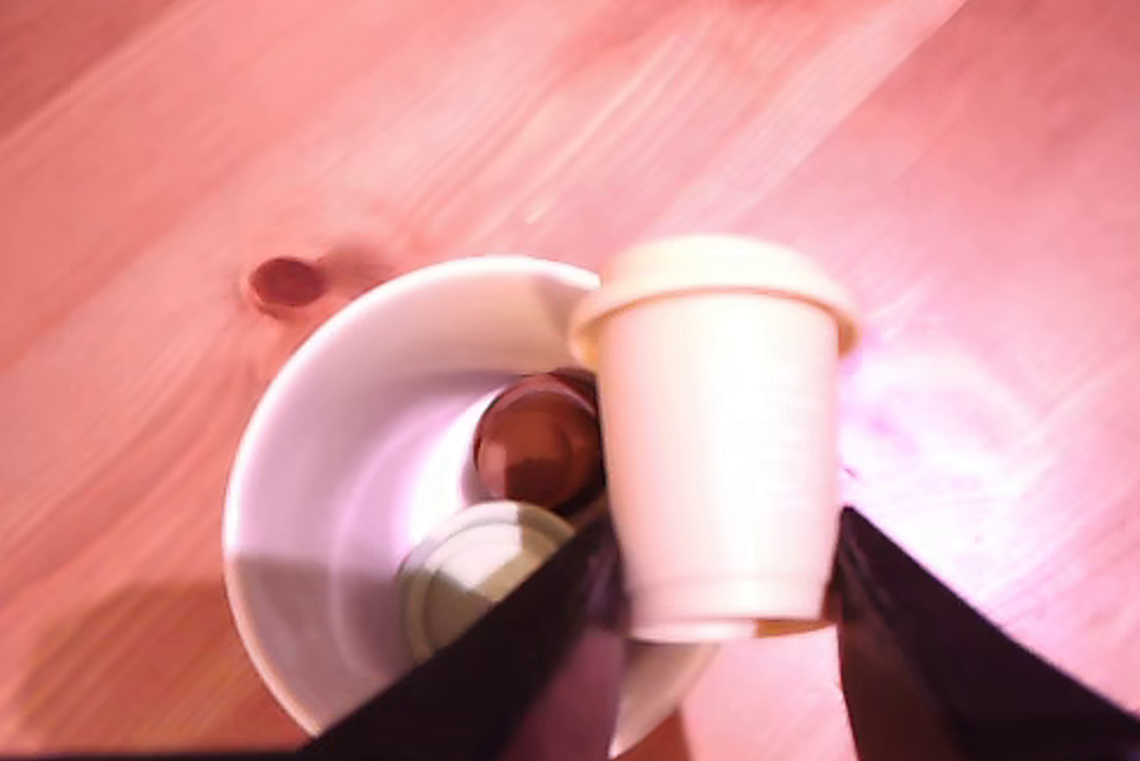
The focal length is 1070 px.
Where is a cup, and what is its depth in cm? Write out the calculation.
Position in the image: (712, 340)
Edges: (606, 454), (834, 416)
Apparent size = sqrt((834 - 606)^2 + (454 - 416)^2) = 231 px
Physical size: about 2.6 cm
Depth = focal length * physical size / apparent size = 1070 * 2.6 / 231 = 12.0 cm
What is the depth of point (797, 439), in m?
0.117
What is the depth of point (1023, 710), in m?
0.084
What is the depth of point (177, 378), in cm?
24.2
